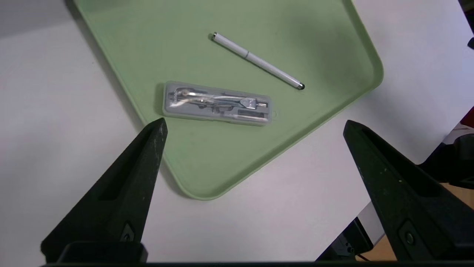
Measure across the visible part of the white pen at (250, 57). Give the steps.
Physical size: about 13.7 cm
Edge pixels: (213, 35), (303, 88)
Size in pixels = sqrt((303 - 213)^2 + (88 - 35)^2) = 104 px
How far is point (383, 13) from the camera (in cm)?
43.9
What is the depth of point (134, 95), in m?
0.241
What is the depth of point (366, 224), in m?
0.469
